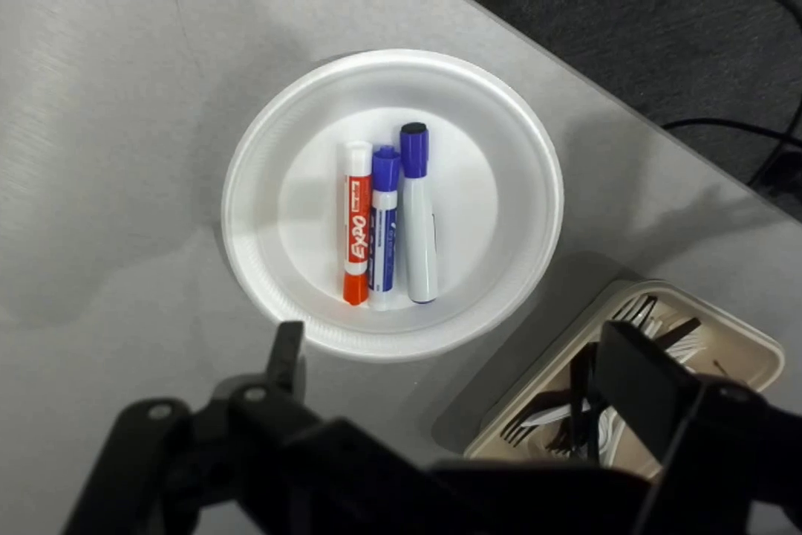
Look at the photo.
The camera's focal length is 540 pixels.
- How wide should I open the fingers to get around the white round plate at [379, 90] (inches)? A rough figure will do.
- 9 inches
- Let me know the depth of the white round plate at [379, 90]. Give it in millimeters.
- 335 millimeters
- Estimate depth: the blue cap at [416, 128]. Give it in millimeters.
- 342 millimeters
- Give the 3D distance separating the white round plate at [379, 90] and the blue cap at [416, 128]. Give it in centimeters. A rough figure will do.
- 3 centimeters
